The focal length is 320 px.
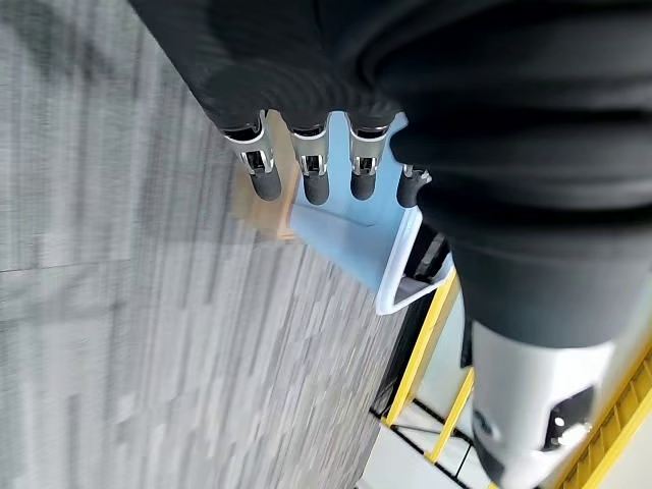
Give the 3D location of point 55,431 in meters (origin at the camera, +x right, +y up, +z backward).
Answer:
(-0.494, -0.301, -0.565)

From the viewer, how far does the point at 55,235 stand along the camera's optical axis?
0.46 metres

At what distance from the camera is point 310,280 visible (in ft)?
3.26

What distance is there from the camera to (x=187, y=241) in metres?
0.62

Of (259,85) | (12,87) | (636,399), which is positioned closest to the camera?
(259,85)

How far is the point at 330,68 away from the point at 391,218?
15.44 inches

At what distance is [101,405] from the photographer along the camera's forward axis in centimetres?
61.6

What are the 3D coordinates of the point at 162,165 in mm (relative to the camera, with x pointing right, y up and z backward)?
(-279, 159, -524)

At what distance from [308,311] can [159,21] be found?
1.01 meters

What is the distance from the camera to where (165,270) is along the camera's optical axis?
1.990 ft

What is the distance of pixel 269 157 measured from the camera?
0.468 feet

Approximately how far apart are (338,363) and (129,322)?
975mm

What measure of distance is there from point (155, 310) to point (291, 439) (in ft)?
3.24

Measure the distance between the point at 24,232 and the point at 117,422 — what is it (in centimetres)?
43.9

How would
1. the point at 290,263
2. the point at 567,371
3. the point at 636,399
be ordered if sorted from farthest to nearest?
1. the point at 636,399
2. the point at 290,263
3. the point at 567,371

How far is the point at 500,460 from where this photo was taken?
0.07 meters

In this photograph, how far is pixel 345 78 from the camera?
2.89 inches

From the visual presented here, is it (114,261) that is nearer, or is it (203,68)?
(203,68)

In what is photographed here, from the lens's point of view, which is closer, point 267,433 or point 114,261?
point 114,261

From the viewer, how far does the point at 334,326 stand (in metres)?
1.25

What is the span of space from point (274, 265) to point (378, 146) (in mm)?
724

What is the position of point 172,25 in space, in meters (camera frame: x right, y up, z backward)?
(-0.034, 0.051, -0.069)

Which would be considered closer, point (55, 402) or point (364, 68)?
point (364, 68)
